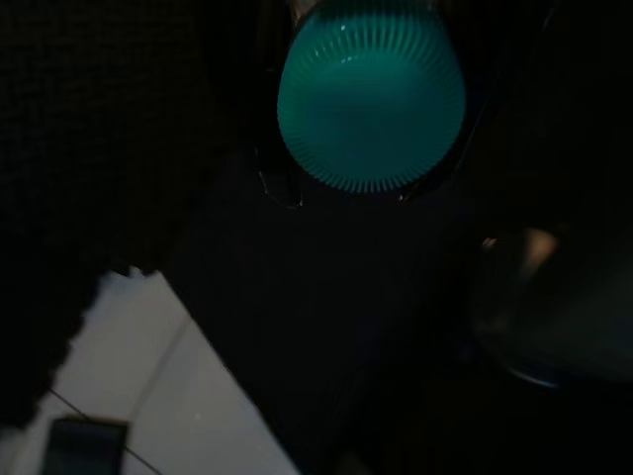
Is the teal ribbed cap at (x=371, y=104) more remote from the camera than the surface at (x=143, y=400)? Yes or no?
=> No
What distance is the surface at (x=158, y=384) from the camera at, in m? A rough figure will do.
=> Around 0.65 metres
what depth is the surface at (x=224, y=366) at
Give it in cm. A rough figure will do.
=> Around 63 centimetres
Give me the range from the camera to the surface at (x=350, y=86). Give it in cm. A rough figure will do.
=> Around 6 centimetres
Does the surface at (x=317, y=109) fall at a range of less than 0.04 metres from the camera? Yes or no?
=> No
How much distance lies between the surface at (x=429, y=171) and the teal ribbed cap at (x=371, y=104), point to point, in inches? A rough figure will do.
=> Around 1 inch
